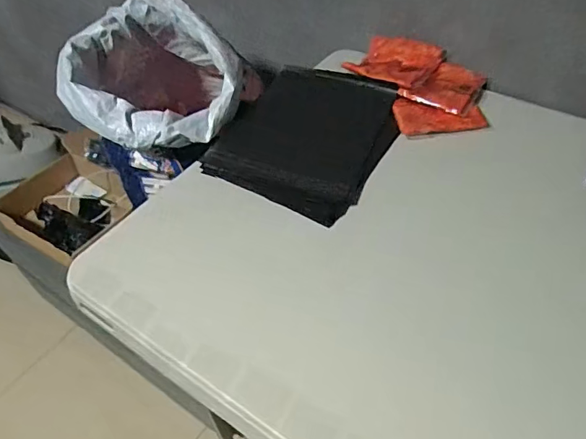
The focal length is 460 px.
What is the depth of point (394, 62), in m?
0.710
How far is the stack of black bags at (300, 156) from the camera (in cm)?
65.9
